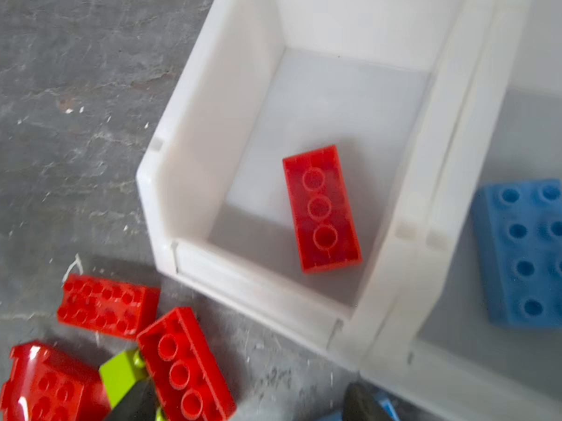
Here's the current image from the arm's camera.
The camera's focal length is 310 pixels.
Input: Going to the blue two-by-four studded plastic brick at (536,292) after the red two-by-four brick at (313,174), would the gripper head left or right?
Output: Right
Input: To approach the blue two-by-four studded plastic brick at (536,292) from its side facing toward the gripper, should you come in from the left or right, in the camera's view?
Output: Left
